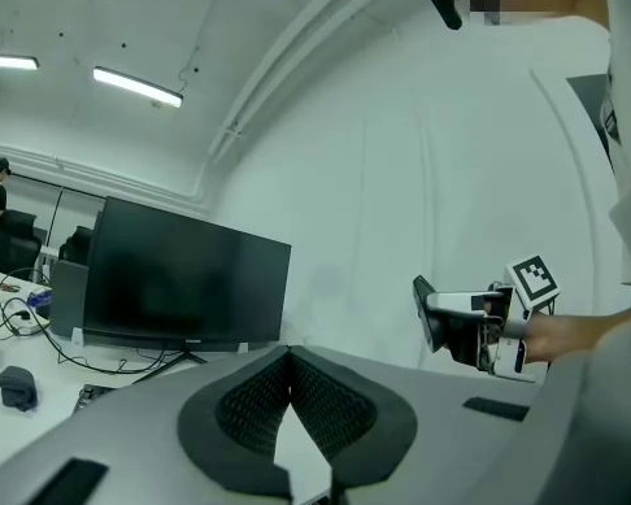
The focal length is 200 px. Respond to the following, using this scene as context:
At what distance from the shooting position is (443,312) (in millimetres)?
224

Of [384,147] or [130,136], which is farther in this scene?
[130,136]

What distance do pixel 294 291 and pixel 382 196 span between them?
65.9 centimetres

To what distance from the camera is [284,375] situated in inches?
3.75

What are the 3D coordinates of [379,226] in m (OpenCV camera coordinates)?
(0.261, -0.105, 0.787)

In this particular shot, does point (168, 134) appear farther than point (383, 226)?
Yes

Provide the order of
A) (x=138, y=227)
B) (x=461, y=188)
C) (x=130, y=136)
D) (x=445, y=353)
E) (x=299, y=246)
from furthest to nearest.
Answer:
(x=130, y=136), (x=299, y=246), (x=461, y=188), (x=445, y=353), (x=138, y=227)

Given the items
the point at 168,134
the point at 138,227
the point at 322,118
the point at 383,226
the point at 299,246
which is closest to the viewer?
the point at 138,227

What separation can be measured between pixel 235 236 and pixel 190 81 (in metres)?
2.72

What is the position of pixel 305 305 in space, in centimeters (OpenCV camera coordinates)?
(-4.6, 27.1, 97.6)

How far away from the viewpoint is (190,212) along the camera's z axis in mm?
2651

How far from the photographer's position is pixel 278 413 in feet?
0.28

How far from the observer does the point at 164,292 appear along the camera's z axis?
1.356 ft

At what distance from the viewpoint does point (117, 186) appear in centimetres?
179.6

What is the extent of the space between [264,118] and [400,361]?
294.1 centimetres

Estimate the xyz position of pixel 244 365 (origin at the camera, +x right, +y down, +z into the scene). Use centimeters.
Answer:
(-3.2, 5.4, 8.1)

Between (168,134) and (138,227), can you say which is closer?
(138,227)

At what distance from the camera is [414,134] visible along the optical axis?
0.75 metres

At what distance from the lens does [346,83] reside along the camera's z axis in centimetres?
120.7

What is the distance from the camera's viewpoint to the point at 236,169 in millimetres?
2765

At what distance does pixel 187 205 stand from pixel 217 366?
3.27m

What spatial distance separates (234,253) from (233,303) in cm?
15.4

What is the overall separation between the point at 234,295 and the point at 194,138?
3.21 m
